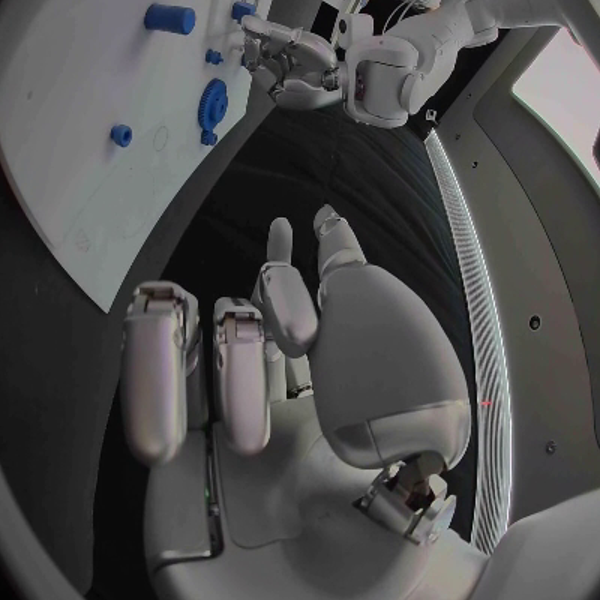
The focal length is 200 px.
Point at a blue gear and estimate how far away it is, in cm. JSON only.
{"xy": [215, 99], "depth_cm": 21.1}
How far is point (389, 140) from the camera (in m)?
1.754
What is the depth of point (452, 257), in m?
1.424
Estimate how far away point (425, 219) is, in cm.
141.1
